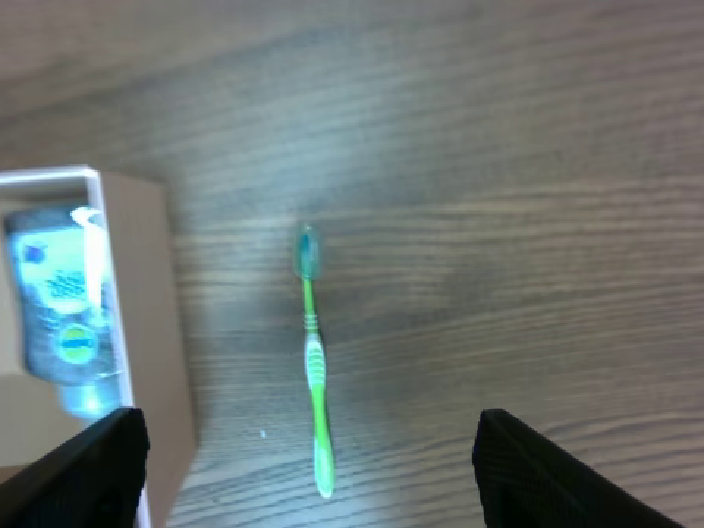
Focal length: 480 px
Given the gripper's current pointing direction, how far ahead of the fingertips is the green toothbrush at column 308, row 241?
223 millimeters
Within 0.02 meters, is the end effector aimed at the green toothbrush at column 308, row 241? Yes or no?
No
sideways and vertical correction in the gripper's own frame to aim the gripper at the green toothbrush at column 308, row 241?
Right by 3 millimeters, down by 48 millimeters
